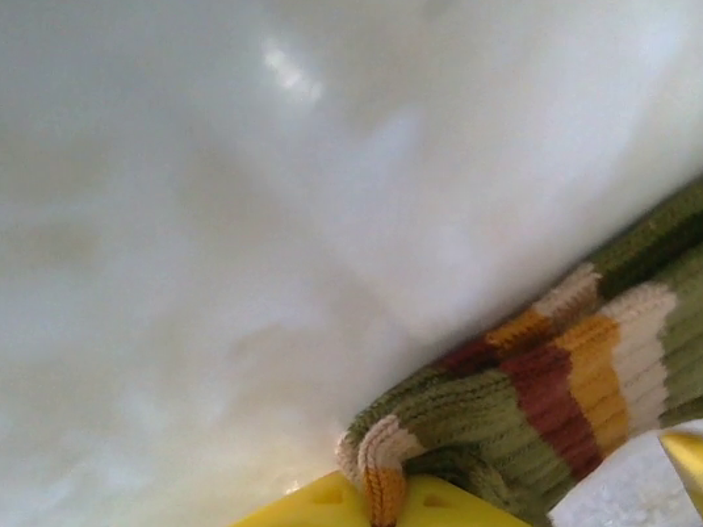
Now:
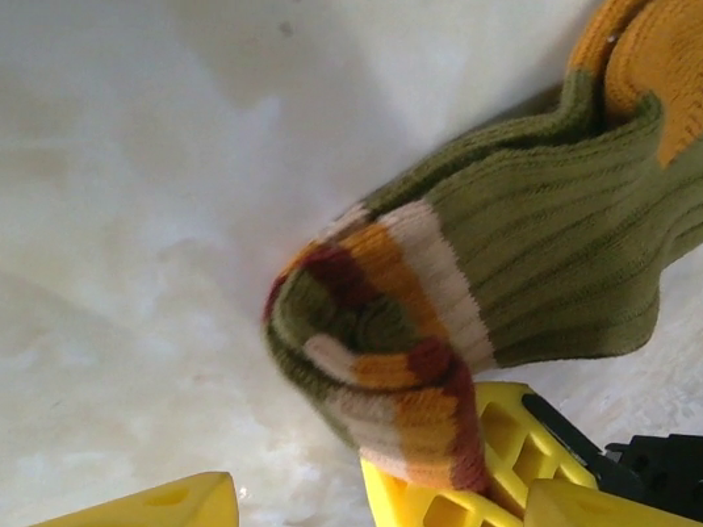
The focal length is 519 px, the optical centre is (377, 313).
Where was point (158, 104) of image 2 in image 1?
[238, 139]
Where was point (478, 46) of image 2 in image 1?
[698, 19]
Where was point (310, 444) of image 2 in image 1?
hidden
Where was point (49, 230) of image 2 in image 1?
[82, 334]
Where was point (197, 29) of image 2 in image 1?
[302, 13]
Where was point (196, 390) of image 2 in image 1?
[279, 493]
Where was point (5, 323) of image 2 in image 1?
[31, 455]
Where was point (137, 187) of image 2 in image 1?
[206, 263]
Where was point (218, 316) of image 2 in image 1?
[311, 409]
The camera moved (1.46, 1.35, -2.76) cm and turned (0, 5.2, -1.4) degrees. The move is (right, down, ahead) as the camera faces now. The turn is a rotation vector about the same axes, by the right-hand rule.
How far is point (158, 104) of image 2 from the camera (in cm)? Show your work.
Match in image 1: (238, 139)
Lens distortion: small
Corrected for the turn = (238, 139) rotated by (0, -5.2, 1.4) degrees = (191, 130)
Disparity in x = 191 − 158 = 33 px
Pixels from centre = 191 − 377 = -186 px
Depth = (focal length × move right − pixels from centre × move ahead) / disparity = (519 × 1.46 − (-186) × (-2.76)) / 33 = (757.74 − 513.36) / 33 = 244.38 / 33 = 7.4 cm
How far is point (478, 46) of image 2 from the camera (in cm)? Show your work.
Match in image 1: (698, 19)
Lens distortion: small
Corrected for the turn = (698, 19) rotated by (0, -5.2, 1.4) degrees = (643, 41)
Disparity in x = 643 − 478 = 165 px
Pixels from centre = 643 − 377 = 266 px
Depth = (focal length × move right − pixels from centre × move ahead) / disparity = (519 × 1.46 − 266 × (-2.76)) / 165 = (757.74 − (-734.16)) / 165 = 1491.9 / 165 = 9.0 cm
